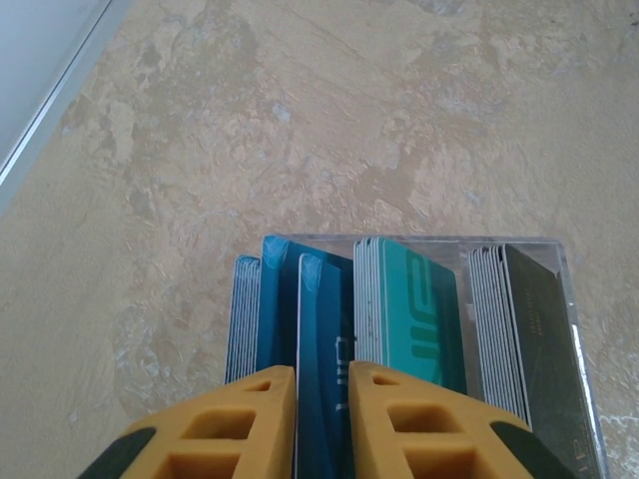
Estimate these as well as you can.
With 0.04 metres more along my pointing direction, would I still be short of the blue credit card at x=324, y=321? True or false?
False
